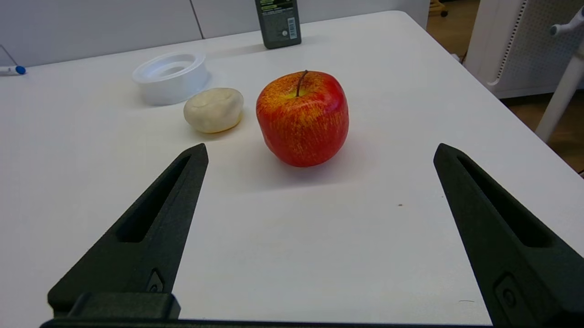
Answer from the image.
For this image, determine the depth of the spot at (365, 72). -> 46.0 cm
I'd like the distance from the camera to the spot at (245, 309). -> 22.2 cm
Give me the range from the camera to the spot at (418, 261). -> 23.2 cm
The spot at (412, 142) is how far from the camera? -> 33.0 cm
